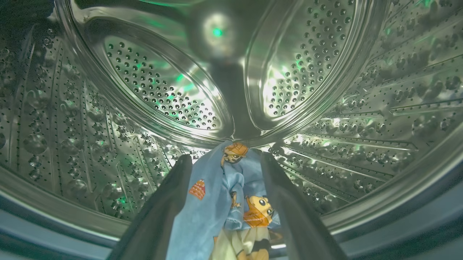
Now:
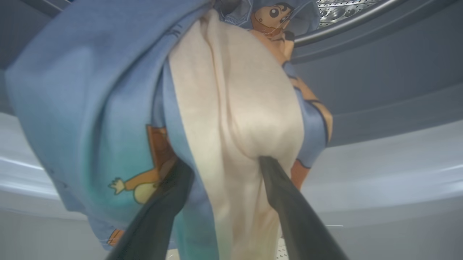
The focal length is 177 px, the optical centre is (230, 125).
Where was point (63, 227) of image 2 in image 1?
out of view
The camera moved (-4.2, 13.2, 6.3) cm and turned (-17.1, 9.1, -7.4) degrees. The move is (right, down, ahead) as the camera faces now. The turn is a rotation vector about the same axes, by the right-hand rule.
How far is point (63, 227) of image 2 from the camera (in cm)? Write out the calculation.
Match in image 1: out of view, so can't triangulate
Estimated depth ≈ 29.8 cm
